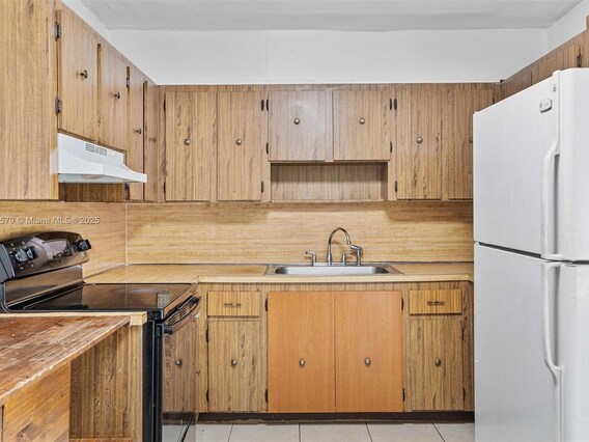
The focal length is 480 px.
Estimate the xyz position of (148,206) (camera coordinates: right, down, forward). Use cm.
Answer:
(-107, -10, 356)

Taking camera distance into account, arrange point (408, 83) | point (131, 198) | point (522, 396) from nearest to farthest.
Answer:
point (522, 396), point (131, 198), point (408, 83)

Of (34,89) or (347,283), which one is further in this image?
(347,283)

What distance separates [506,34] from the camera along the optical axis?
3495 millimetres

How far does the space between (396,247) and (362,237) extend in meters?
0.26

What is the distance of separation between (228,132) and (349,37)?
1153 millimetres

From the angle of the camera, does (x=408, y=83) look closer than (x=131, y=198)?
No

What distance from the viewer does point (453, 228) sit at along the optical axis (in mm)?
3529

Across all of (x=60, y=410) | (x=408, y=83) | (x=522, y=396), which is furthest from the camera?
(x=408, y=83)

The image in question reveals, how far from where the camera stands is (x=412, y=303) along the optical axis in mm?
2943

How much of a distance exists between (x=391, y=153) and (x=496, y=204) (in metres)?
1.28

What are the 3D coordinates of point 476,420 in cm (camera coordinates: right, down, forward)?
(87, 95, 229)

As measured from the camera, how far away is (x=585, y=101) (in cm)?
151

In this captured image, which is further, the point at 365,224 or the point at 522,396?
the point at 365,224

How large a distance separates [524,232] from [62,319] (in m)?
1.80

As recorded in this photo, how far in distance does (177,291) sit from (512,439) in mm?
1637

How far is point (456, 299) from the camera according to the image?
2.95 meters

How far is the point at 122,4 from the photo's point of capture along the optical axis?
3078mm

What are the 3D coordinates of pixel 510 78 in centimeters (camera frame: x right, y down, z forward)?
(141, -93, 312)

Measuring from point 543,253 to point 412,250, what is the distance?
195cm

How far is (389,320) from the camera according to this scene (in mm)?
2937

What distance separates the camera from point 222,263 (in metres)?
3.55

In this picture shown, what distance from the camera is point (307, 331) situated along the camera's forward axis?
9.62 ft
